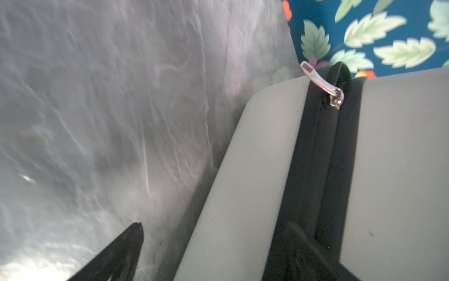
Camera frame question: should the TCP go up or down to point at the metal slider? Up.
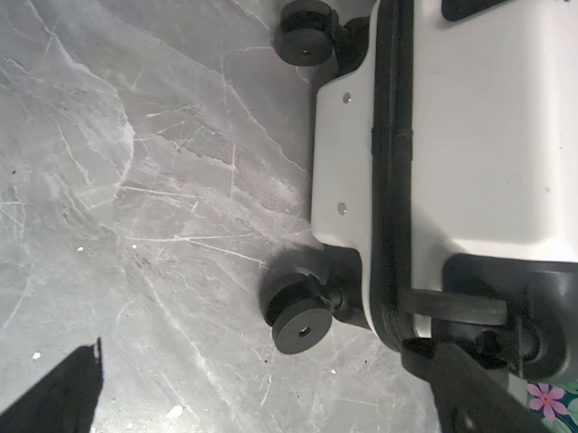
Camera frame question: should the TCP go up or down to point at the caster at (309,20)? Up.
